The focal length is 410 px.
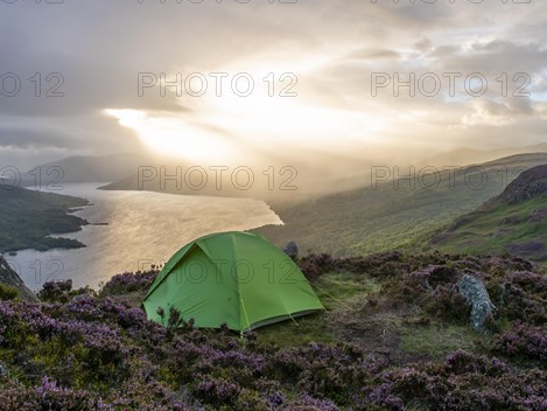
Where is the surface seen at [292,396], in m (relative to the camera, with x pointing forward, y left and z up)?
(9.73, -0.43, -4.53)

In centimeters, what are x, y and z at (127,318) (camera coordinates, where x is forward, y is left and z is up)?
(1132, 413, -319)

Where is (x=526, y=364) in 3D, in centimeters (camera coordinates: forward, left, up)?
(1198, -714, -452)

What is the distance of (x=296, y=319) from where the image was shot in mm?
16632

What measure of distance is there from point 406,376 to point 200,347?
212 inches

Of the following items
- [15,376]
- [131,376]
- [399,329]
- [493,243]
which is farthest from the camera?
[493,243]

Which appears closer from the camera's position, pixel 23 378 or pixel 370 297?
pixel 23 378

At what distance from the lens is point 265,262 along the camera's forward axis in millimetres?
17897

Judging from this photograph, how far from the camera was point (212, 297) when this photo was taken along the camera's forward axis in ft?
52.6

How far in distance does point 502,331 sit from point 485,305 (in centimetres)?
109

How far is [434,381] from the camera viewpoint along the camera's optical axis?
32.0 ft

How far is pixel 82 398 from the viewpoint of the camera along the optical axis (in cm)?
505

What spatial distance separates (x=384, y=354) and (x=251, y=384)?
5266mm

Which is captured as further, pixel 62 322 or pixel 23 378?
pixel 62 322

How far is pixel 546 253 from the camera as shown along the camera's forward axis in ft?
174

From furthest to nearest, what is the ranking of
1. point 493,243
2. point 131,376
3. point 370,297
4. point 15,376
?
point 493,243 > point 370,297 > point 131,376 > point 15,376

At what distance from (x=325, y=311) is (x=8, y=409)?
14225 mm

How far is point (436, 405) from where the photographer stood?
9053 millimetres

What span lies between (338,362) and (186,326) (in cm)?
527

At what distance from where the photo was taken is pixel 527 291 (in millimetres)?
18000

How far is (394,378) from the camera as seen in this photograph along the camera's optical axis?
9996 millimetres

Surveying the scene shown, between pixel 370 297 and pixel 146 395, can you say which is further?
pixel 370 297

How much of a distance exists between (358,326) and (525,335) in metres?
5.28
